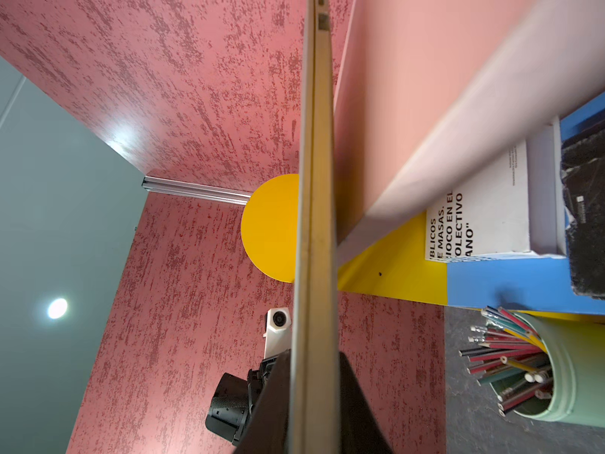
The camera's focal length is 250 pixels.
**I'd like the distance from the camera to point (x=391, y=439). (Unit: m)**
0.690 meters

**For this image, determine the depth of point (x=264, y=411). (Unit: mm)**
69 millimeters

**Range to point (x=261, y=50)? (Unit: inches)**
13.0 inches

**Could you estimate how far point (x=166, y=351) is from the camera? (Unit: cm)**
72.3 centimeters

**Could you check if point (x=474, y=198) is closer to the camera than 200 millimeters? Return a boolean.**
false

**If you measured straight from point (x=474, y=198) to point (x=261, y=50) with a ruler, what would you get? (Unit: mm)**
349 millimeters

